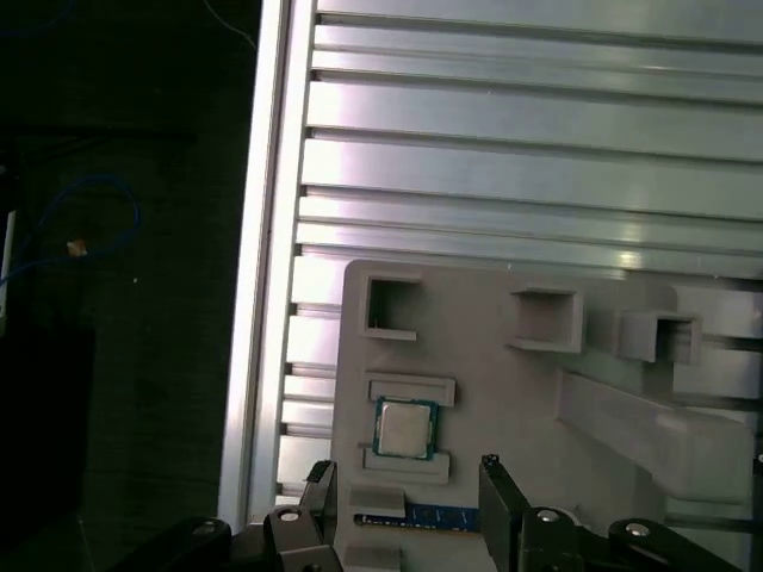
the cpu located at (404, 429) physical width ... 4 centimeters
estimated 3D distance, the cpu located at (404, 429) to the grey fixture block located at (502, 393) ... 7 centimeters
